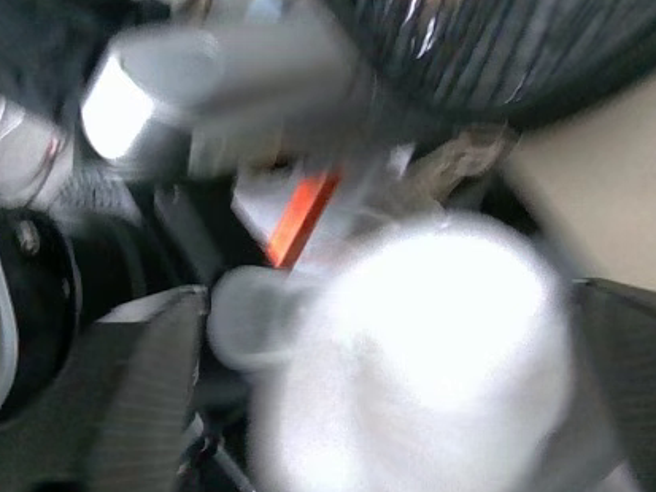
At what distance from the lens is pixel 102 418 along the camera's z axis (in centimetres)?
6.5

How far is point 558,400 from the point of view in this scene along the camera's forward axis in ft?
0.35

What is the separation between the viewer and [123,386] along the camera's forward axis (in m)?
0.07

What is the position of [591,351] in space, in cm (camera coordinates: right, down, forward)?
(4.2, 1.7, 9.9)

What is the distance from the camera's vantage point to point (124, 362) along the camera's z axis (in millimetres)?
73

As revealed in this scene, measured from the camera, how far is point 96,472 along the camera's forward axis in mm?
62

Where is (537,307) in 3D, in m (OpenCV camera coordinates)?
(0.034, 0.010, 0.102)

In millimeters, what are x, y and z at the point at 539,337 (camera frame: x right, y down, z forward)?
(34, 15, 102)

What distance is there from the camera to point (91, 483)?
0.06 meters

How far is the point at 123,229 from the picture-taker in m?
0.23

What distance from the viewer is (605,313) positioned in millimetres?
94

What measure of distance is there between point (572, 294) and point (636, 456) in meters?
0.03

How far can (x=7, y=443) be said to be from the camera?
2.52 inches
